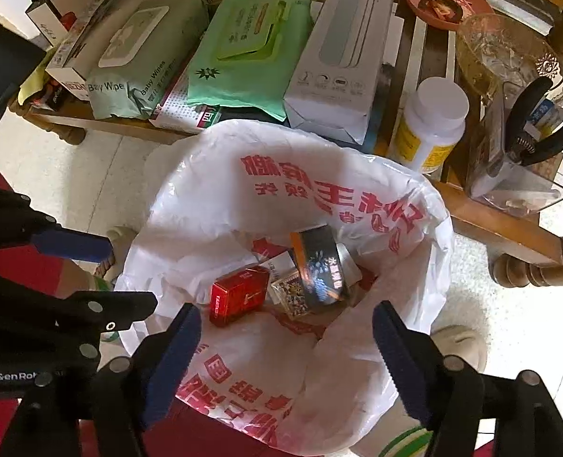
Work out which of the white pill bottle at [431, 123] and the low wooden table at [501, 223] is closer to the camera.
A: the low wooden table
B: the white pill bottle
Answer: B: the white pill bottle
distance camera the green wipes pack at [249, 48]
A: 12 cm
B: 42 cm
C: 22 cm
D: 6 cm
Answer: C: 22 cm
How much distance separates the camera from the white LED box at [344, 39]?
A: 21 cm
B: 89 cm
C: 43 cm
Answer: A: 21 cm
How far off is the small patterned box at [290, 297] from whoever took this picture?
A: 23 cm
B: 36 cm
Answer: B: 36 cm
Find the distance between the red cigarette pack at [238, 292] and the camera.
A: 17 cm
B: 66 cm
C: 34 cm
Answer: C: 34 cm
